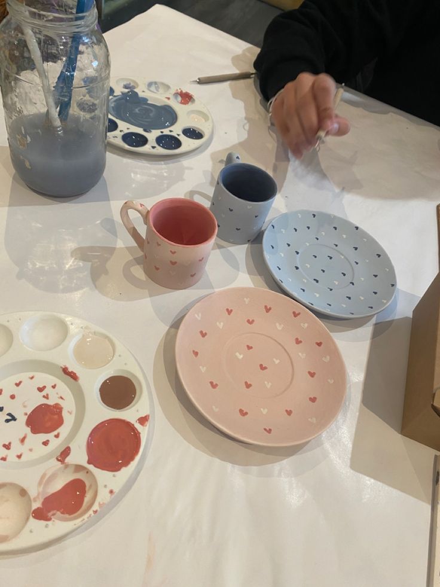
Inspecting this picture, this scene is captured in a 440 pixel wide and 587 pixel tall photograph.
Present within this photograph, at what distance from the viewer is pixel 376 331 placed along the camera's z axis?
0.62m

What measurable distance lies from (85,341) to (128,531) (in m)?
0.19

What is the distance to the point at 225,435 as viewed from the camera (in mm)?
481

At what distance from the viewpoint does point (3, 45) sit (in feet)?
1.74

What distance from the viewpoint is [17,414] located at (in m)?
0.43

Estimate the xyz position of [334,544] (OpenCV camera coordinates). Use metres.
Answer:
(0.11, 0.24, 0.44)

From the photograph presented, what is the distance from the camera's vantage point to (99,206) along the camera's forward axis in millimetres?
646

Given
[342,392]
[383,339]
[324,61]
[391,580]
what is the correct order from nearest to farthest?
[391,580] < [342,392] < [383,339] < [324,61]

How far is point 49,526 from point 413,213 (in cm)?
75

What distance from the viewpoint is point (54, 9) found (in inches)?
19.2

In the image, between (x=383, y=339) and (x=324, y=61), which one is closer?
(x=383, y=339)

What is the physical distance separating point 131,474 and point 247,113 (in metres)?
0.71

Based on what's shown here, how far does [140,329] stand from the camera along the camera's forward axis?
0.54 metres

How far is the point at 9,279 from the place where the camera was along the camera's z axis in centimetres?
53

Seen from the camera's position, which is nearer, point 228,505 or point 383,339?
point 228,505

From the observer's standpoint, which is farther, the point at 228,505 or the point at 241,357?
the point at 241,357

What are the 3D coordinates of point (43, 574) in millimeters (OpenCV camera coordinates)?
(-143, 227, 364)

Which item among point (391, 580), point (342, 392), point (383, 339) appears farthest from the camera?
point (383, 339)

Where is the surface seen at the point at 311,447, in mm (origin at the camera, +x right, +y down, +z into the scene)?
(100, 169, 493)

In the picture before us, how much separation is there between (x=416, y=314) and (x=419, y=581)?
326 mm

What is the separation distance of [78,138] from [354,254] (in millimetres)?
431

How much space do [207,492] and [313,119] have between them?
567 mm

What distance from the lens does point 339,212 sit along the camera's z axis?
2.56 ft
